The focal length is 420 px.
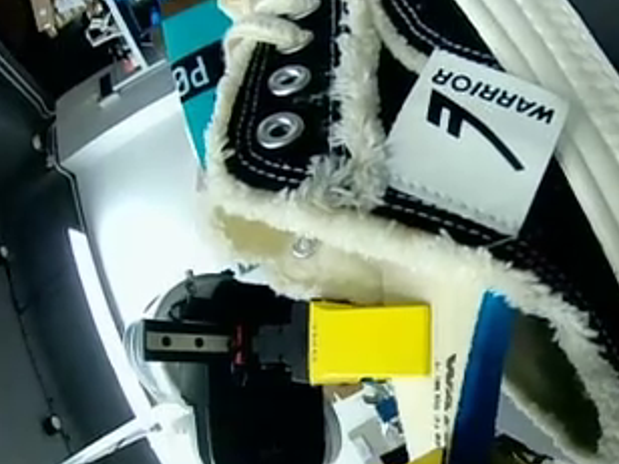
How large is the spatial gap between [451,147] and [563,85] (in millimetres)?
35

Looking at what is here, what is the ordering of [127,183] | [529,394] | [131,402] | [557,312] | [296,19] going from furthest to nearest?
[127,183]
[131,402]
[296,19]
[529,394]
[557,312]

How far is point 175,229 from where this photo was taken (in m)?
3.29

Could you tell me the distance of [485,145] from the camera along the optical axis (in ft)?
0.28

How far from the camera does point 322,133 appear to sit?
9.8cm

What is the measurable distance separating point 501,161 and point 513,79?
2.2 centimetres

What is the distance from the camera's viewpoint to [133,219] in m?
3.21

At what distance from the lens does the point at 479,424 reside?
8.4cm

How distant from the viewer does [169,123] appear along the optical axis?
133.29 inches

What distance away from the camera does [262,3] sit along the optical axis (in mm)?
134

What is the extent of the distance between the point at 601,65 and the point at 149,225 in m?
3.44

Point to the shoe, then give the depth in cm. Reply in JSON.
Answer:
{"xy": [481, 137], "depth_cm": 8.4}

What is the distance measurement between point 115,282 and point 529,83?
3444 mm

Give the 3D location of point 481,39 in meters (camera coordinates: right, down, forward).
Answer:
(0.041, -0.052, 0.097)

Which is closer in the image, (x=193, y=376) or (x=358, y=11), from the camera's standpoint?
(x=358, y=11)

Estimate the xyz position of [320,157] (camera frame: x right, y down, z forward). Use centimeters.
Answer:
(0.2, -1.6, 9.4)

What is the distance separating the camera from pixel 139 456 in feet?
8.59

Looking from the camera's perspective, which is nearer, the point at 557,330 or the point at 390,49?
the point at 557,330
